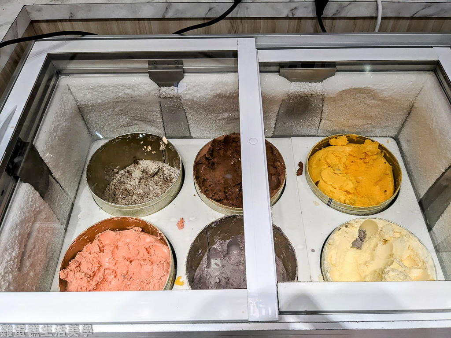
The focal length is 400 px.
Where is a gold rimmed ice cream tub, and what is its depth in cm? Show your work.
Location: (115, 227)
Edge pixels: (70, 244), (168, 241)
Span in the image = √((168 − 70)² + (244 − 241)²) = 98 px
Physical span ≈ 21.6 cm
Depth = focal length × physical span ÷ span in the image = 400 × 21.6 ÷ 98 = 88.2 cm
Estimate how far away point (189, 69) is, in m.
0.91
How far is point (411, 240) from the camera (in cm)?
85.2
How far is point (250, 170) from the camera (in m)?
0.70
